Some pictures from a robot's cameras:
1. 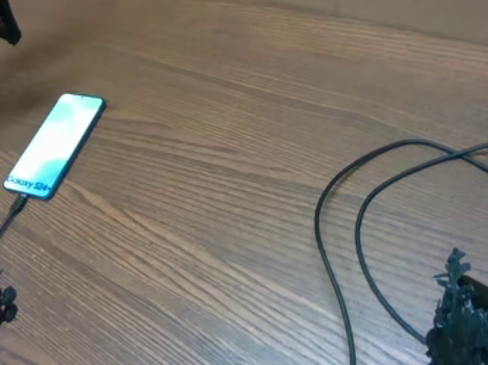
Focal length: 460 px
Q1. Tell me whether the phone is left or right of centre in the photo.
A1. left

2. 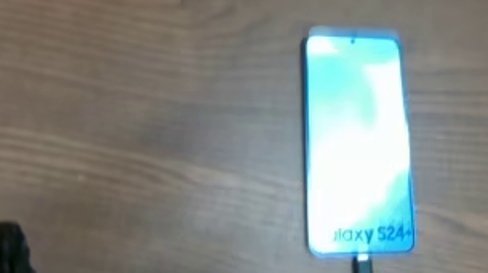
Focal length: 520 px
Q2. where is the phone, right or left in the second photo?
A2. right

